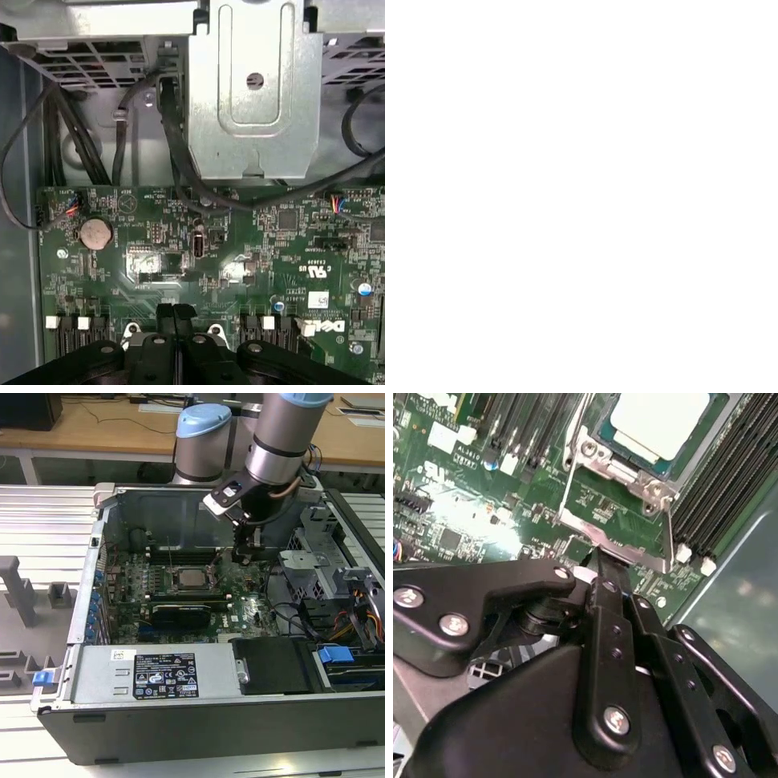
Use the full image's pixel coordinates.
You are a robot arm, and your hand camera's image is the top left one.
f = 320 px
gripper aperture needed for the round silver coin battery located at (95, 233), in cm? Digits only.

2.1

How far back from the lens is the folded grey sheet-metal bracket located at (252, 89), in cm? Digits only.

11.6

